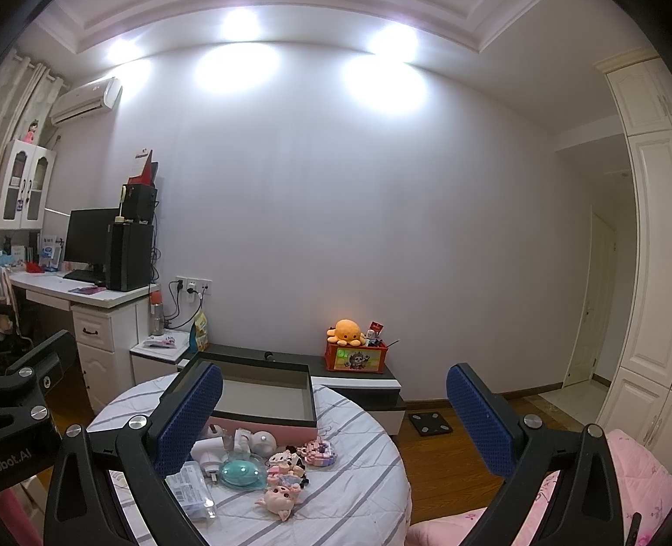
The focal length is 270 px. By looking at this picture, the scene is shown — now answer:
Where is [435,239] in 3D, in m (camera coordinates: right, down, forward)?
(0.648, -0.224, 1.660)

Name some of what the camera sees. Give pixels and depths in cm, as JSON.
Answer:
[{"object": "red crate", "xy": [356, 357], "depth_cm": 141.4}, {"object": "pig figurine", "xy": [279, 499], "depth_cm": 23.6}, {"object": "pastel block toy", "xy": [317, 452], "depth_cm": 35.1}, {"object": "orange plush", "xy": [346, 331], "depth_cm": 140.7}]

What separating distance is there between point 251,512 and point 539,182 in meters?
2.708

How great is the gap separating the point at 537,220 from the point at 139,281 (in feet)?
9.611

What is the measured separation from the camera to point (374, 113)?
1542mm

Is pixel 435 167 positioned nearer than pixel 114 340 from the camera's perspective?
No

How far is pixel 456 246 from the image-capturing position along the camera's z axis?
168.7 centimetres

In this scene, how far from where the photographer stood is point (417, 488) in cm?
93.8

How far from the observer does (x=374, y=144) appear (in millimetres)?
1556

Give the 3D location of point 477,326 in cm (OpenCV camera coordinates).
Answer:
(104.9, 38.2, 176.5)

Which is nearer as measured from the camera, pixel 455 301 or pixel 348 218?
pixel 348 218

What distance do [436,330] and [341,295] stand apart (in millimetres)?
708

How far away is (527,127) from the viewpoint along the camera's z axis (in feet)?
5.729

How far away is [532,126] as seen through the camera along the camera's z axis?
175.8cm

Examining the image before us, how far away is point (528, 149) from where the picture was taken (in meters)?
1.747

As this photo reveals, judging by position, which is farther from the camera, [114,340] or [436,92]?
[436,92]

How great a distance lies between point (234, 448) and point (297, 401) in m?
0.231

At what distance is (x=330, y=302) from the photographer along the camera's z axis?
5.217 feet
